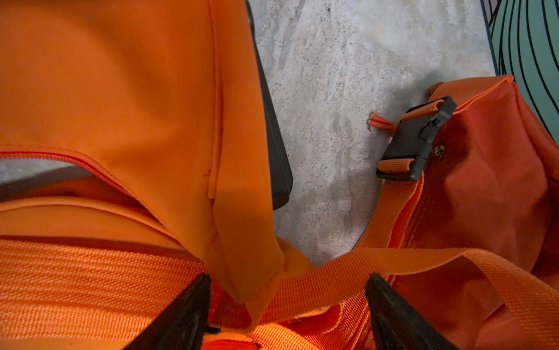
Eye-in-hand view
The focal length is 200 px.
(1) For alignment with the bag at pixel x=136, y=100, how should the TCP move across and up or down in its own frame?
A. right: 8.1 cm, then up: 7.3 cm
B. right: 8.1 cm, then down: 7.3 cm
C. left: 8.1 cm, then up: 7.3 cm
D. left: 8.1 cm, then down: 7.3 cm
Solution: C
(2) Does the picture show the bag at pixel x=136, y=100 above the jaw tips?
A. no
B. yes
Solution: B
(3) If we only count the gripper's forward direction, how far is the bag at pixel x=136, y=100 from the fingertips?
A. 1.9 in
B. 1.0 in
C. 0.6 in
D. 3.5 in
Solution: A
